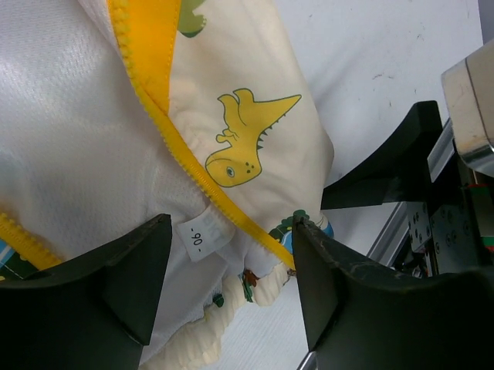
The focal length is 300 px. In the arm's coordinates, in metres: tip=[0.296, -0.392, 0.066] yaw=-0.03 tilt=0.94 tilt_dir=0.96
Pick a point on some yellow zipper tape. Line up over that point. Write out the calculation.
Yellow zipper tape: pixel (181, 158)
Spot straight below the gripper: (212, 215)
Gap right in the image ~ -0.020 m
Gap up in the image ~ 0.031 m
Image right, in the arm's axes = (cos(yaw), sin(yaw)) = (cos(-0.03), sin(-0.03)) = (1.000, -0.030)
Image up, in the arm's axes = (-sin(yaw), cos(yaw)) = (0.030, 1.000)
Move = gap right * image right + gap up * image up = -0.020 * (1.000, -0.030) + 0.031 * (0.030, 1.000) = (-0.019, 0.032) m
Goal = tip + move = (0.296, -0.392) + (-0.019, 0.032) = (0.277, -0.360) m
Length of the move = sqrt((-0.019)**2 + 0.032**2) = 0.037 m
Lined up to begin with (within 0.02 m)? 0.037 >= 0.02, so no
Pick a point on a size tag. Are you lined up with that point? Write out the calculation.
Size tag: pixel (197, 235)
Spot straight below the gripper: (212, 215)
Gap right in the image ~ -0.008 m
Gap up in the image ~ -0.010 m
Image right, in the arm's axes = (cos(yaw), sin(yaw)) = (cos(-0.03), sin(-0.03)) = (1.000, -0.030)
Image up, in the arm's axes = (-sin(yaw), cos(yaw)) = (0.030, 1.000)
Move = gap right * image right + gap up * image up = -0.008 * (1.000, -0.030) + (-0.010) * (0.030, 1.000) = (-0.008, -0.010) m
Goal = tip + move = (0.296, -0.392) + (-0.008, -0.010) = (0.288, -0.402) m
Length of the move = sqrt((-0.008)**2 + (-0.010)**2) = 0.013 m
Lined up (within 0.02 m)? 0.013 < 0.02, so yes
